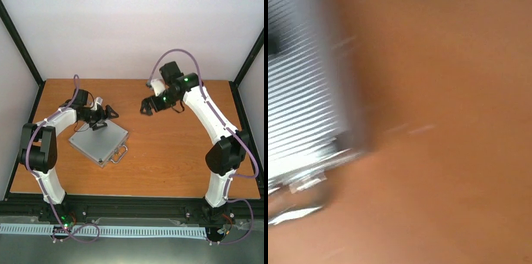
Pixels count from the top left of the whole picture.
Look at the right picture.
The handle near (282, 212) and point (275, 184): distance (centimeters)?

4.5 centimeters

Please give distance of point (445, 164) from point (338, 60). (in centimeters)

14.8 centimeters

how far is point (369, 73) from point (374, 141) in real life
(in centimeters)

6.8 centimeters

